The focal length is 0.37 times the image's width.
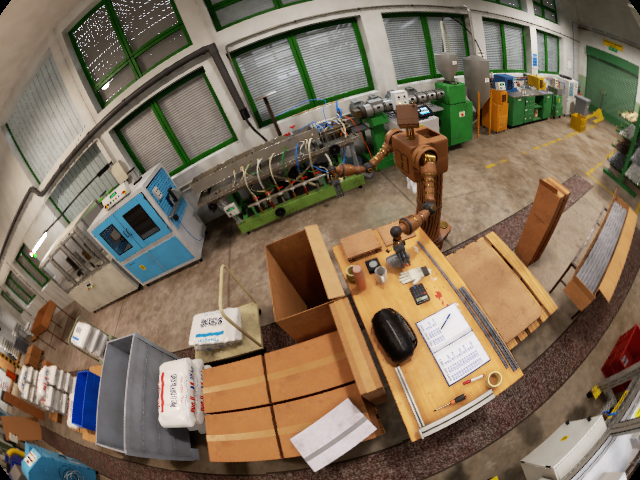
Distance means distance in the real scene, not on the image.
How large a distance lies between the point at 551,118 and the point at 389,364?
8.316 metres

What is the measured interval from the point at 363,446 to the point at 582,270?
7.789ft

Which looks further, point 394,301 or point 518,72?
point 518,72

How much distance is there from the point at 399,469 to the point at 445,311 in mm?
1393

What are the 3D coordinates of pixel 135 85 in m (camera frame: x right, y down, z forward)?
(-3.025, -2.533, 2.421)

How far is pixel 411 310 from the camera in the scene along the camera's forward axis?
4.564 ft

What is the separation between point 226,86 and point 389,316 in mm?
3872

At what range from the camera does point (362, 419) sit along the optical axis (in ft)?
3.352

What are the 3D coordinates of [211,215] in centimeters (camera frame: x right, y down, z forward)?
(-222.6, -50.3, 447.4)

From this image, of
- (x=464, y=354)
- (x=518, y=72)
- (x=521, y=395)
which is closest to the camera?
(x=464, y=354)

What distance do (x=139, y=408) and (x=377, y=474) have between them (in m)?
2.101

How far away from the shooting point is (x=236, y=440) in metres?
1.076

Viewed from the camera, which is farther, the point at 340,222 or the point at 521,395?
the point at 340,222

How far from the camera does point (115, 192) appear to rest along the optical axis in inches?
96.82

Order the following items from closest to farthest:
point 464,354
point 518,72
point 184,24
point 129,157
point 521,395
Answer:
point 464,354
point 521,395
point 184,24
point 129,157
point 518,72

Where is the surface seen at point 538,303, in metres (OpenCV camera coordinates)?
(2.116, 0.615, 1.527)

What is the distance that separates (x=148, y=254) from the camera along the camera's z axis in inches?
126.93

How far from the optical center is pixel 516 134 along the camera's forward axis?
3.722 meters

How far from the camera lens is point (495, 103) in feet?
11.409

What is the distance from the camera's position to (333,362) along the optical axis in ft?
4.405

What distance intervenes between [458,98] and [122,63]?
585.6 centimetres

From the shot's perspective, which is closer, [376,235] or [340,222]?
[376,235]

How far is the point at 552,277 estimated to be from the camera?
5.621ft
